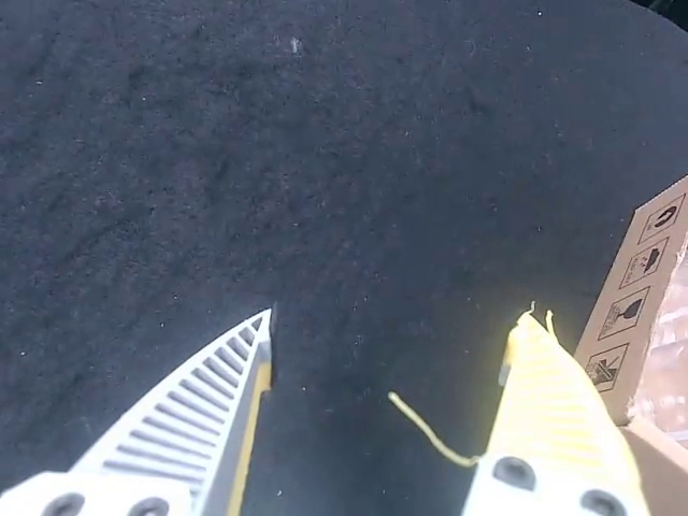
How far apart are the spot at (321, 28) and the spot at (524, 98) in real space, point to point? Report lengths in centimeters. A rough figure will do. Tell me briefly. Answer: Around 12 cm.
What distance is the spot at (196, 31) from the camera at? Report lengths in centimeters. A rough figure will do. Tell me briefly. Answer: Somewhere near 25 cm.
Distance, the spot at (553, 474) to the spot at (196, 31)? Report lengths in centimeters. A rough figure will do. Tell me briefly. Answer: Best guess: 25 cm.
